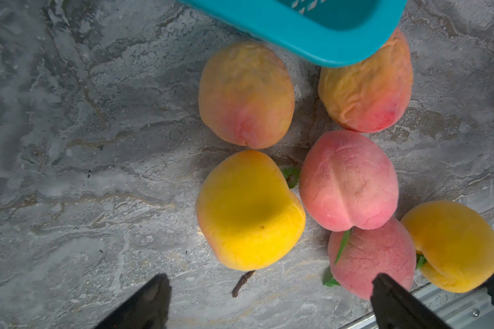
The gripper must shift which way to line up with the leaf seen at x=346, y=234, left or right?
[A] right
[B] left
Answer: A
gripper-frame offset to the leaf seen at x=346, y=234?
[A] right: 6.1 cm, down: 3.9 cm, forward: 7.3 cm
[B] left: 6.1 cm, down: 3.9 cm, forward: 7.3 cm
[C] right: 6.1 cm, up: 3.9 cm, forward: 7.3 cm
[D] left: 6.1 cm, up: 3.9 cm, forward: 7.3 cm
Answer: A
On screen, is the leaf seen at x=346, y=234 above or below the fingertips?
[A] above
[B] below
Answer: A
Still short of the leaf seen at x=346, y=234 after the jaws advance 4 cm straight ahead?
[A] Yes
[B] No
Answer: A
